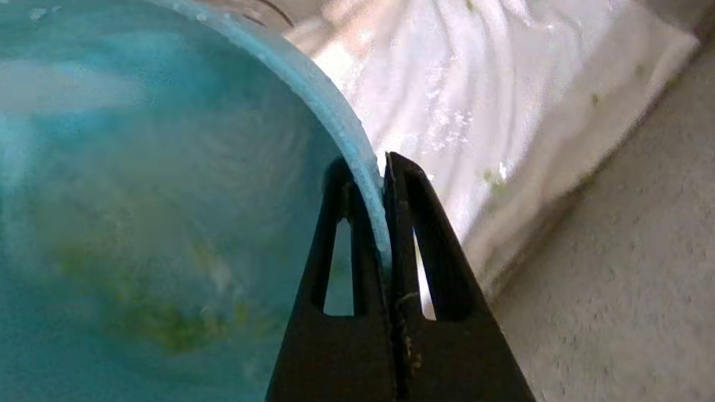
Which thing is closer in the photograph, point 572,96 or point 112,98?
point 112,98

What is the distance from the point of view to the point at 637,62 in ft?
1.12

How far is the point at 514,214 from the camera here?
37.5cm

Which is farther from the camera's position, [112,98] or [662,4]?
[662,4]

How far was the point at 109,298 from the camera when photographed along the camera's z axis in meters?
0.16

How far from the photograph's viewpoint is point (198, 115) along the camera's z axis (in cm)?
14.6

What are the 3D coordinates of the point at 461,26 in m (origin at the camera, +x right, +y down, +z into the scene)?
(0.073, -0.124, 0.347)

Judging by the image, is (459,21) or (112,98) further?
(459,21)

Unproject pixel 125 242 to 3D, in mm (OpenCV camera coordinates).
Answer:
(-78, 14, 160)

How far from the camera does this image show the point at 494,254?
38.4cm

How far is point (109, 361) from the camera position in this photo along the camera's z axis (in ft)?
0.50

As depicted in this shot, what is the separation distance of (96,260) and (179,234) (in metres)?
0.03

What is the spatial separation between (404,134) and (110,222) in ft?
0.80

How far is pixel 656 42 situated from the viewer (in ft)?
1.11

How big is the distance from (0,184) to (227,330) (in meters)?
0.08

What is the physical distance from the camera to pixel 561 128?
1.167ft

